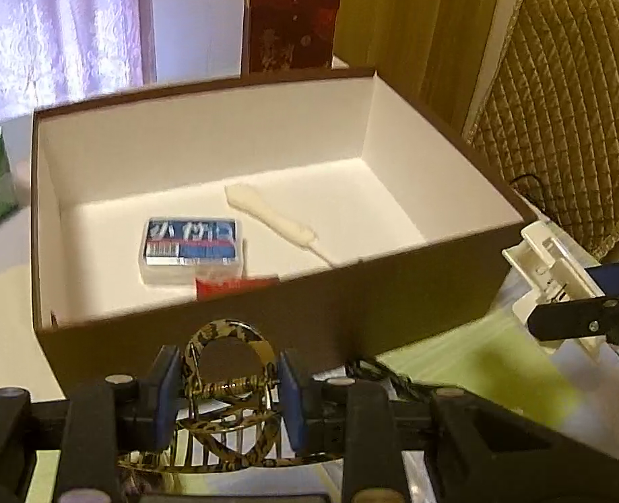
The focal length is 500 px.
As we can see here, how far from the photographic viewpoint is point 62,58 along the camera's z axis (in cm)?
130.1

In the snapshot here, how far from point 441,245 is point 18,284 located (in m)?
0.342

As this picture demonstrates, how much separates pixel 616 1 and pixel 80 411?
987 millimetres

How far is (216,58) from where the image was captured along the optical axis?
3.545 feet

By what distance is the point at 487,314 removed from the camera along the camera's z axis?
0.427 metres

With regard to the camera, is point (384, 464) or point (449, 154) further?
point (449, 154)

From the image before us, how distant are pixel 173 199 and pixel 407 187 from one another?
0.772 ft

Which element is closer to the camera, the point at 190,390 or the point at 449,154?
the point at 190,390

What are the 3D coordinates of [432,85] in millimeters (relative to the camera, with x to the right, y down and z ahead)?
(270, -350, 1012)

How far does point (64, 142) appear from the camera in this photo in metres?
0.403

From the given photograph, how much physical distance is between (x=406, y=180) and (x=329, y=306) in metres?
0.235

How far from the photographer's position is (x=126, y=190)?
1.542 ft

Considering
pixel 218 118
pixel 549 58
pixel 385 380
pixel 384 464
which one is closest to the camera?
pixel 384 464

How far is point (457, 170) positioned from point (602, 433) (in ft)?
0.852

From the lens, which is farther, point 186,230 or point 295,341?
point 186,230

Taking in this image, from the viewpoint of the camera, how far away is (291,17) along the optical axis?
524mm

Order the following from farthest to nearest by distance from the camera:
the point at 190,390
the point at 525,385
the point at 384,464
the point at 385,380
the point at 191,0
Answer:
the point at 191,0 → the point at 525,385 → the point at 385,380 → the point at 190,390 → the point at 384,464

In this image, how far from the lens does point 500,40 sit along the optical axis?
0.988m

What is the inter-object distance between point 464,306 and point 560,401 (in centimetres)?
12.0

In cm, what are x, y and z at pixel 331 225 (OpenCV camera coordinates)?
(2.1, -2.5, 48.3)

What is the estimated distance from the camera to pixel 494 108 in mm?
993

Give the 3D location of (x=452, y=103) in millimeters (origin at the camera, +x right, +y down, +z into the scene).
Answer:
(338, -336, 1096)

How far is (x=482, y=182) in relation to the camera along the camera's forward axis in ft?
1.282
